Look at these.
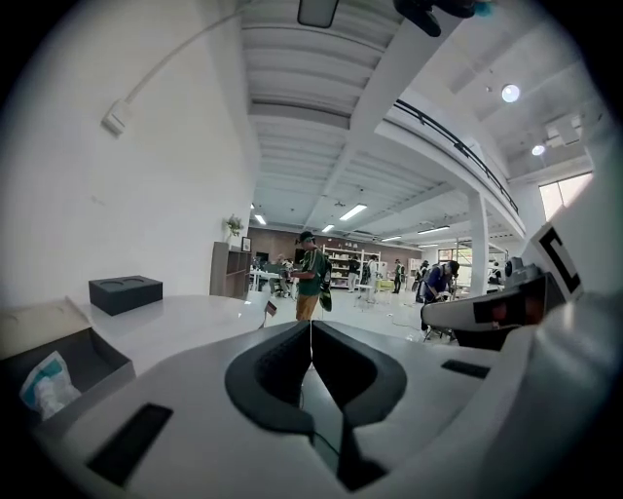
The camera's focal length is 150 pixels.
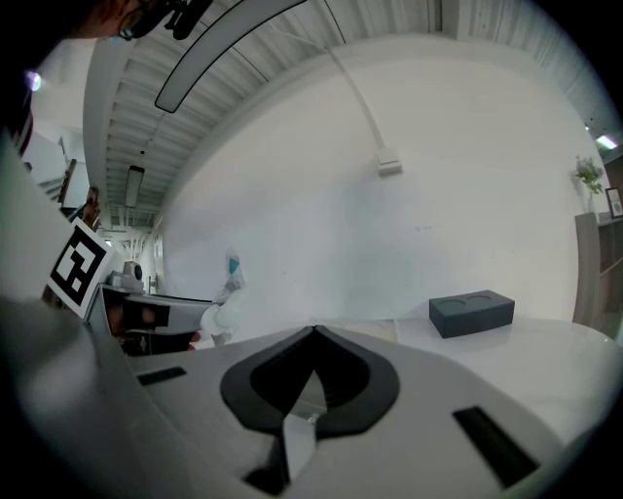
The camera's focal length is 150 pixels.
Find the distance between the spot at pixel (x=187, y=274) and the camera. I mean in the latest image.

Somewhere near 122 cm.

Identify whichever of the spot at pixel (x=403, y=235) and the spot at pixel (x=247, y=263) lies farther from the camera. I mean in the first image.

The farther one is the spot at pixel (x=403, y=235).

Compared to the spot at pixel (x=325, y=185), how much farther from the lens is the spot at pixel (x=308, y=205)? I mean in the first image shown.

Something like 110 cm.

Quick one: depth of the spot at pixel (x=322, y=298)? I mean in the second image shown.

Around 59 cm.

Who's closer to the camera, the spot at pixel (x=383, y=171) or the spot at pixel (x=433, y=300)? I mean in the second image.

The spot at pixel (x=433, y=300) is the nearer one.

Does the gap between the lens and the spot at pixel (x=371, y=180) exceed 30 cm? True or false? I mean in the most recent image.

True

